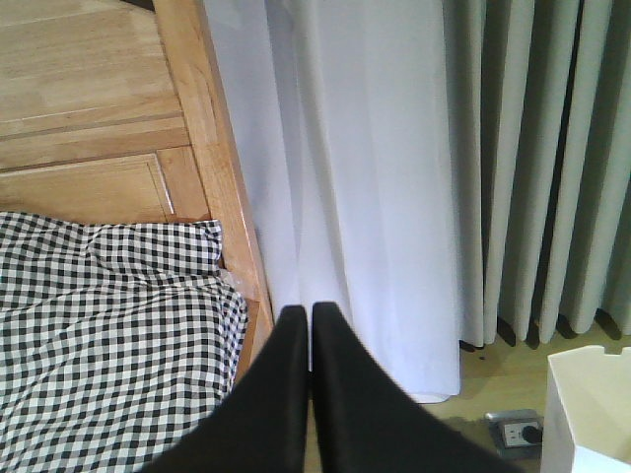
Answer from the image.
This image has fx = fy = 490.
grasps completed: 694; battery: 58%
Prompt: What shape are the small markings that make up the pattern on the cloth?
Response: Small squares

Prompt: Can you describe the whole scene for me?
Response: A room is seen with a wooden headboard or panel at the left and a black-and-white checked cloth in front of it. Pale curtains hang down towards the floor across the middle and right. A dark gripper reaches in from the bottom, and part of a cream-coloured object shows at the lower right.

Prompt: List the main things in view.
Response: Curtains, wooden panel, checked cloth, dark gripper, cream object

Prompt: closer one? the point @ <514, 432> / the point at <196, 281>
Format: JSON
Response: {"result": "point at <196, 281>"}

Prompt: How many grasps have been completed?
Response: 694 grasps

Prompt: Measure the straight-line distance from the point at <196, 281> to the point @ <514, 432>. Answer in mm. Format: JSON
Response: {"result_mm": 786}

